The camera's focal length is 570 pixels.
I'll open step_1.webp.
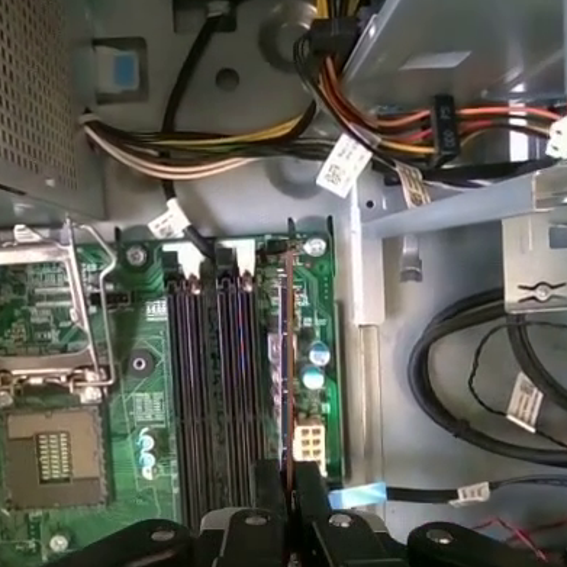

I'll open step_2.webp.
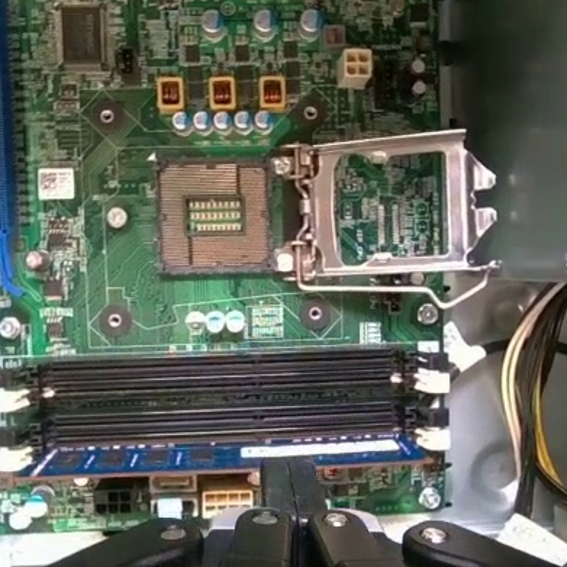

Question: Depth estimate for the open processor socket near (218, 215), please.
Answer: 212 millimetres

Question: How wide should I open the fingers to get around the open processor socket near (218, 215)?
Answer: 40 millimetres

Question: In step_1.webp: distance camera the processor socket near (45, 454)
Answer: 233 millimetres

